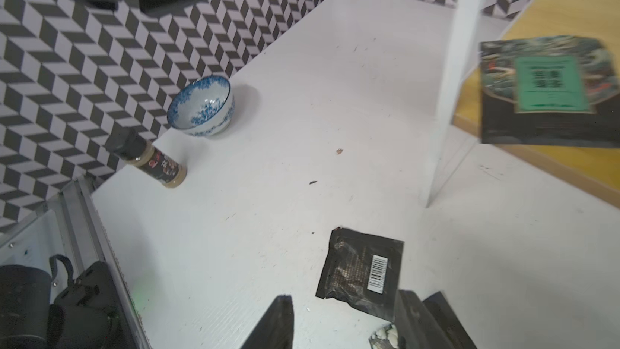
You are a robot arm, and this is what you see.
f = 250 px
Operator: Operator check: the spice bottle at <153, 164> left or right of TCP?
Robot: Left
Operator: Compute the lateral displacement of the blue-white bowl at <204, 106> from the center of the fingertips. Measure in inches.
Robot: 9 inches left
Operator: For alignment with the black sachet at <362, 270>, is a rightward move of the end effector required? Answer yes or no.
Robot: Yes
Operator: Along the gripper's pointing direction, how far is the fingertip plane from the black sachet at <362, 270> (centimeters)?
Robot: 14 centimeters
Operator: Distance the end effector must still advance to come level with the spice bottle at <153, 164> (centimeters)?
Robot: 25 centimeters
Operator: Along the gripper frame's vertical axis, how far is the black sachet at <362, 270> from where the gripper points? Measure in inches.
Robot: 6 inches down
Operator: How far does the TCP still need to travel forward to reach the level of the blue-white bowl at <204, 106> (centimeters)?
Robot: 37 centimeters
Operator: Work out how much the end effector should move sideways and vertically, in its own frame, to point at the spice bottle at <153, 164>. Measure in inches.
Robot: 10 inches left, then 3 inches down
